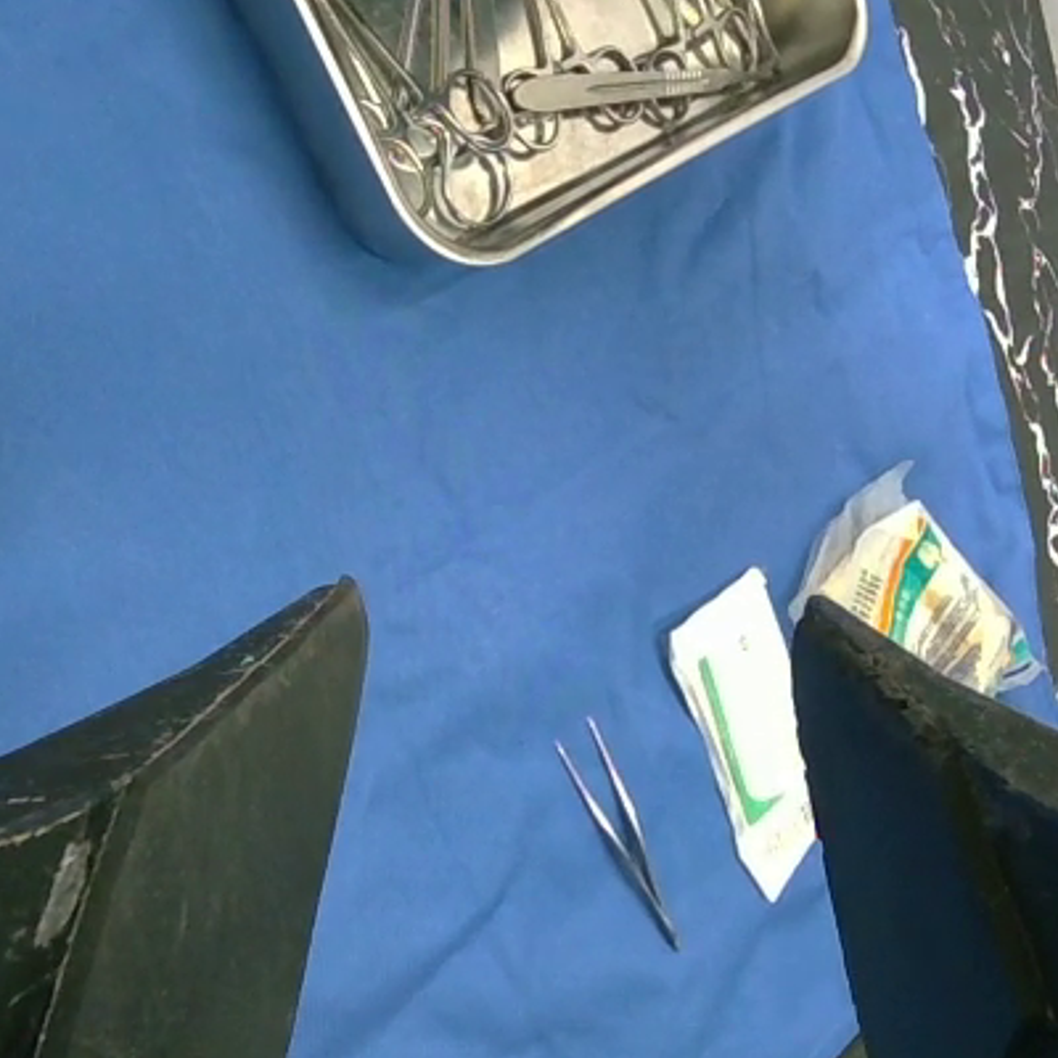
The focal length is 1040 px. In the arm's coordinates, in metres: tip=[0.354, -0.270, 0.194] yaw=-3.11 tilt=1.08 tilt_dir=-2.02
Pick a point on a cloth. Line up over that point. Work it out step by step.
Cloth: at (101, 395)
Going straight down, the gripper lands at: (168, 561)
Gap right in the picture ≈ -0.018 m
Gap up in the picture ≈ 0.044 m
Picture right, in the arm's axes = (cos(yaw), sin(yaw)) = (cos(-3.11), sin(-3.11)) = (-1.000, -0.032)
Picture up, in the arm's axes = (-sin(yaw), cos(yaw)) = (0.032, -1.000)
Move = gap right * picture right + gap up * picture up = -0.018 * (-1.000, -0.032) + 0.044 * (0.032, -1.000) = (0.019, -0.043) m
Goal = tip + move = (0.354, -0.270) + (0.019, -0.043) = (0.373, -0.313) m
Length of the move = sqrt(0.019^2 + (-0.043)^2) = 0.047 m
Already lined up (within 0.02 m)? 0.047 >= 0.02, so no
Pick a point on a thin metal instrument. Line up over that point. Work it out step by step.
Thin metal instrument: at (630, 850)
Going straight down, the gripper lands at: (168, 561)
Gap right in the picture ≈ 0.167 m
Gap up in the picture ≈ -0.112 m
Picture right, in the arm's axes = (cos(yaw), sin(yaw)) = (cos(-3.11), sin(-3.11)) = (-1.000, -0.032)
Picture up, in the arm's axes = (-sin(yaw), cos(yaw)) = (0.032, -1.000)
Move = gap right * picture right + gap up * picture up = 0.167 * (-1.000, -0.032) + (-0.112) * (0.032, -1.000) = (-0.171, 0.107) m
Goal = tip + move = (0.354, -0.270) + (-0.171, 0.107) = (0.183, -0.163) m
Length of the move = sqrt((-0.171)^2 + 0.107^2) = 0.202 m
Already lined up (within 0.02 m)? 0.202 >= 0.02, so no
